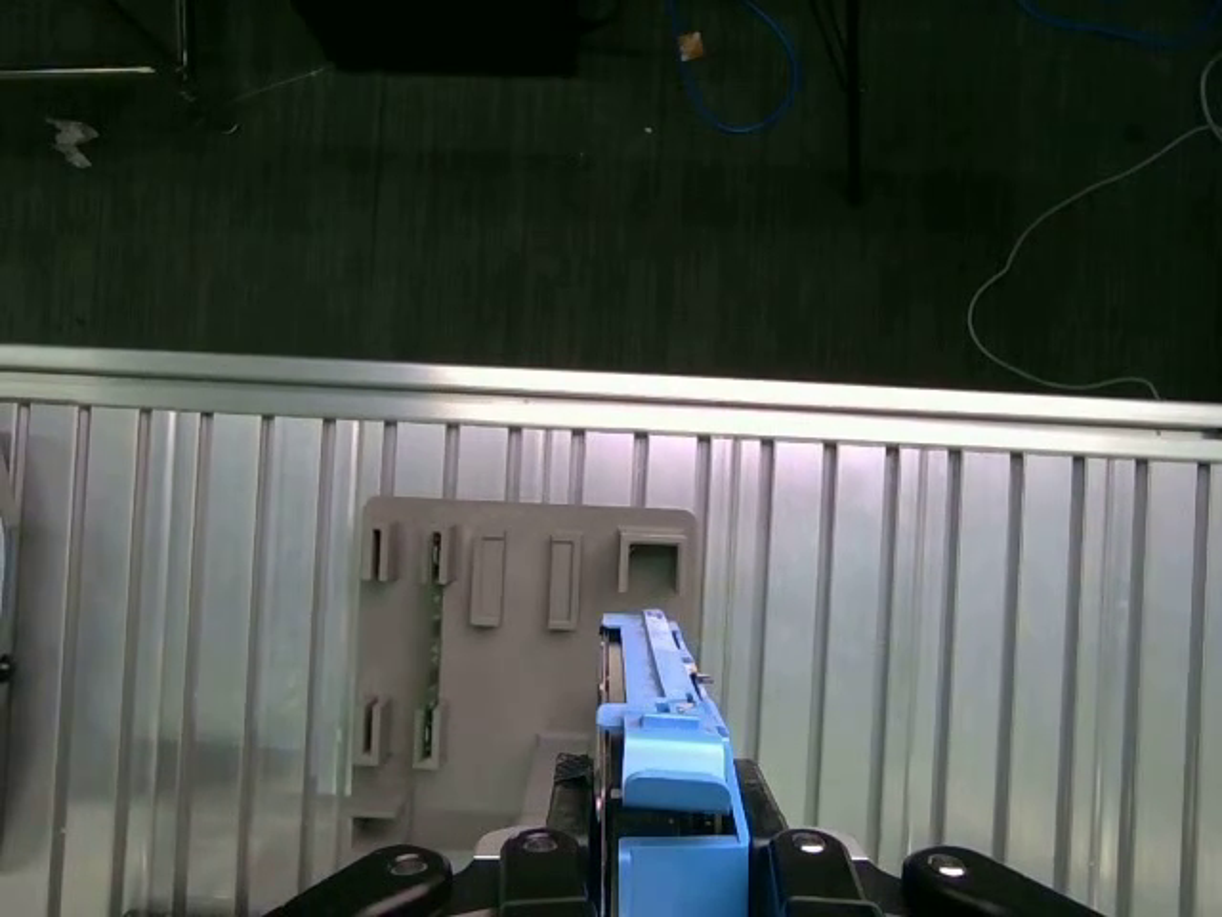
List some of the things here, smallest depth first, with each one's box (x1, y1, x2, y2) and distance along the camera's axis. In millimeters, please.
1. gray plastic fixture plate: [349, 497, 701, 854]; 465 mm
2. crumpled paper scrap: [46, 117, 99, 168]; 1291 mm
3. crumpled paper scrap: [678, 31, 705, 63]; 1292 mm

